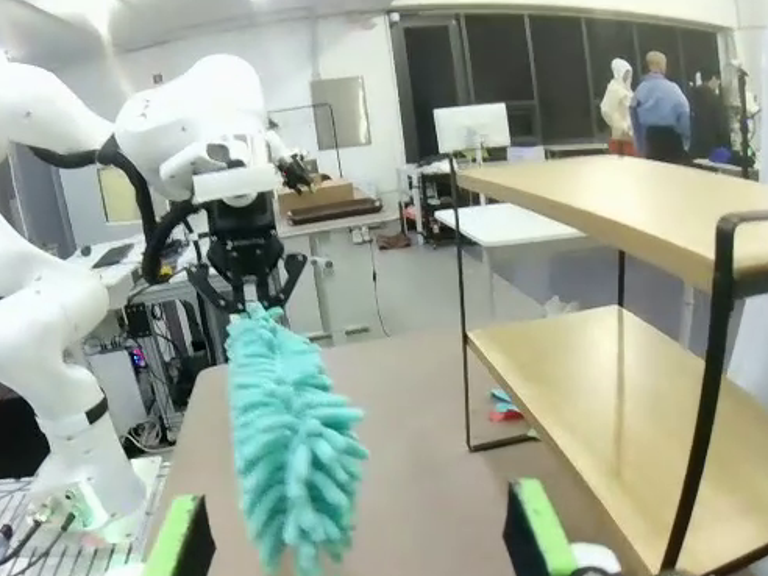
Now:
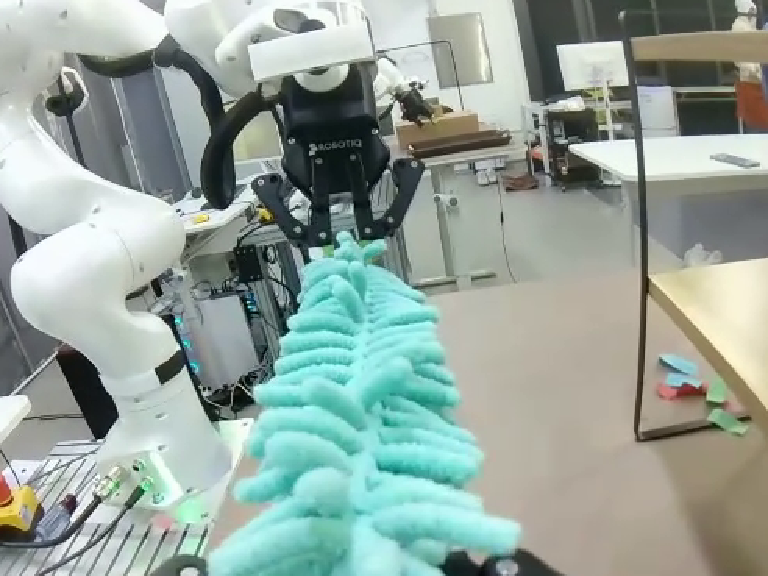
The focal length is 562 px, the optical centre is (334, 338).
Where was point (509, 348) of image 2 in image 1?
[372, 390]
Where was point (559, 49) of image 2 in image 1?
[436, 112]
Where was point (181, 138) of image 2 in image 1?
[66, 195]
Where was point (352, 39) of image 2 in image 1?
[263, 175]
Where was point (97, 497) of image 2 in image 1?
[37, 522]
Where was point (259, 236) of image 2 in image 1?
[148, 295]
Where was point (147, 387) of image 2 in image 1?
[78, 428]
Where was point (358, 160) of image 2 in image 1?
[262, 253]
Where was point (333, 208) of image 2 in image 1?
[244, 287]
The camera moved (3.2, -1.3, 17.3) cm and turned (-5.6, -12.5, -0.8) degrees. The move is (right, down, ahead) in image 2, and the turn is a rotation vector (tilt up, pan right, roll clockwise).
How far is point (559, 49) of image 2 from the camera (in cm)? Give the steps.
Match in image 1: (436, 112)
Lens distortion: too large to triangulate
Depth by eye ~ 428.7 cm
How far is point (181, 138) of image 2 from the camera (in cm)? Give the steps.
Match in image 1: (66, 195)
Lens distortion: too large to triangulate
Depth by eye ~ 608.6 cm
